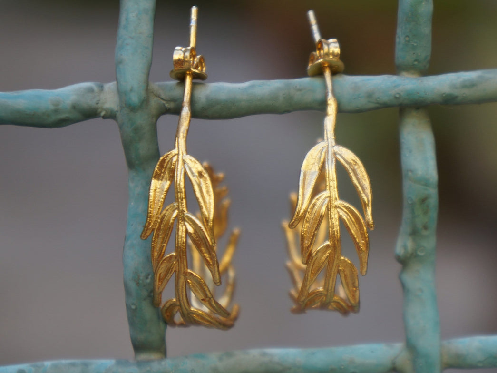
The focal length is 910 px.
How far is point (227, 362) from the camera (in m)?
0.123
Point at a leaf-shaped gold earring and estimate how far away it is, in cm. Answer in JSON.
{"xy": [188, 220], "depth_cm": 11.9}
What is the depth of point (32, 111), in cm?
11.9
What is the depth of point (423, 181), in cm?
12.1
